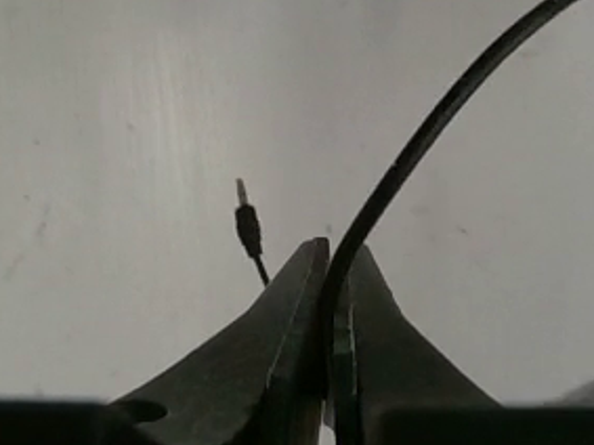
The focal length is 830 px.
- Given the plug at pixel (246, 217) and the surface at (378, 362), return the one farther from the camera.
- The plug at pixel (246, 217) sits farther back.
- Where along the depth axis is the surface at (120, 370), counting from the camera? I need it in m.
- It's roughly 0.432 meters from the lens.
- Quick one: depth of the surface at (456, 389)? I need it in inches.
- Its depth is about 3.3 inches.
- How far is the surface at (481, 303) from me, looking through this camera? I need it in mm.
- Somewhere near 588 millimeters.
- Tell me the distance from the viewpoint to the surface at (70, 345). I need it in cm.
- The camera is 41.2 centimeters from the surface at (70, 345).
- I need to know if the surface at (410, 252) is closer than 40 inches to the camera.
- yes
